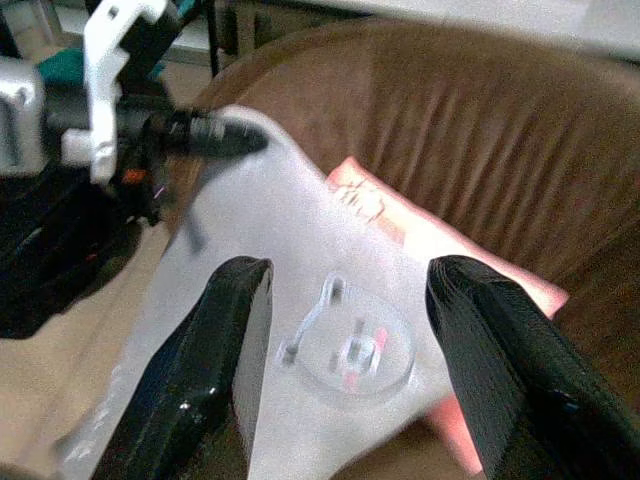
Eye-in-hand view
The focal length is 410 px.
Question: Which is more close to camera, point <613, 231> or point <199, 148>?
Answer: Point <199, 148>.

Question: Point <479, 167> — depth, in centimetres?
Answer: Approx. 62.1 cm.

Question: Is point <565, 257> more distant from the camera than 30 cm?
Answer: Yes.

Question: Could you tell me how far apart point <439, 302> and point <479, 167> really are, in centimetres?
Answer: Approx. 58.4 cm.

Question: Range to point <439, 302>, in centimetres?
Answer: Approx. 9.2 cm.

